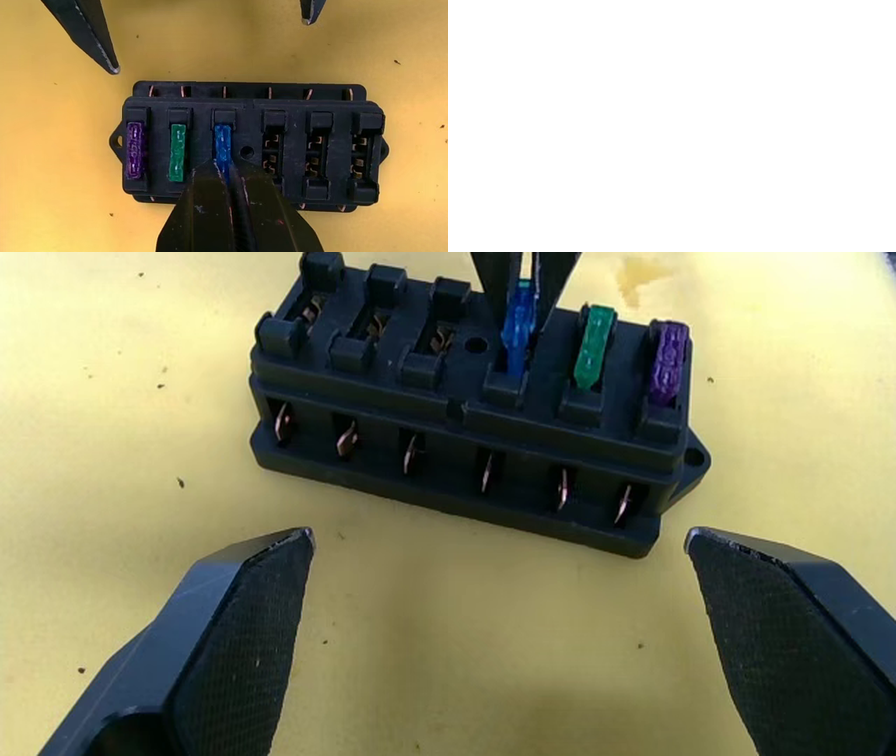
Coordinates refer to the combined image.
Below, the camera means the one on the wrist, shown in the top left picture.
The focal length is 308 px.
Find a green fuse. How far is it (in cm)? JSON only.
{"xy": [178, 153], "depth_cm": 11.0}
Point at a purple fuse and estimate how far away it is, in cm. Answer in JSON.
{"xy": [136, 149], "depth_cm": 11.1}
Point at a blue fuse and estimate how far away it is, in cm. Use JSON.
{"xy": [222, 145], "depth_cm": 10.3}
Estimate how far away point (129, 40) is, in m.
0.127
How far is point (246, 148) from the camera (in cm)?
10.8
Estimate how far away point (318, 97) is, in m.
0.120
